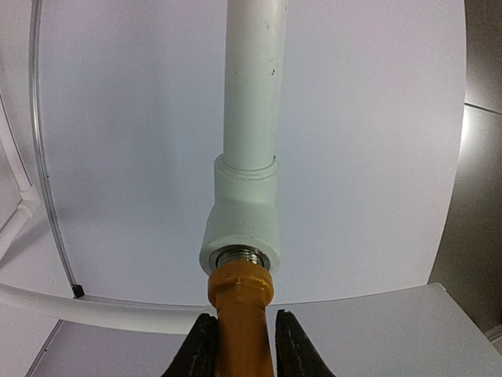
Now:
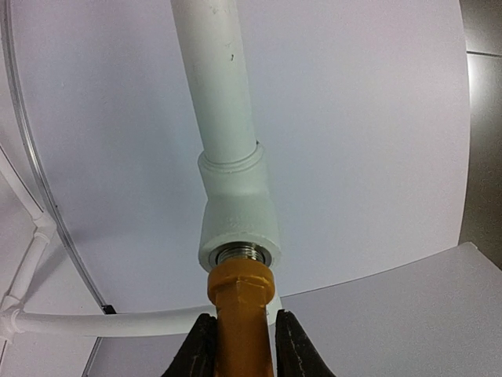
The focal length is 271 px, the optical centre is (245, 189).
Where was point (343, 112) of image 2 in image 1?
[338, 141]
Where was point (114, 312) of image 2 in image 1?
[82, 293]
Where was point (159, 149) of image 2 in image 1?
[160, 143]
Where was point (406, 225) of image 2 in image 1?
[380, 257]
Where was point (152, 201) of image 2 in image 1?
[143, 192]
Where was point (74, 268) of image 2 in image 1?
[53, 242]
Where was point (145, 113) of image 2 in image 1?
[153, 107]
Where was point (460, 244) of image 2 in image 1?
[430, 284]
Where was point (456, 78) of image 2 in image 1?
[450, 127]
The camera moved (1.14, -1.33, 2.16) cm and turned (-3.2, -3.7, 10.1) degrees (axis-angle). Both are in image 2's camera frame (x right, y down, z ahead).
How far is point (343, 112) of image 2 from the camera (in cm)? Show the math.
In image 1: (338, 141)
Lens distortion: too large to triangulate
Estimated depth ≈ 44.2 cm
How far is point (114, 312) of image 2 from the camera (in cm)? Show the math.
In image 1: (82, 293)
Lens distortion: too large to triangulate
Estimated depth ≈ 58.6 cm
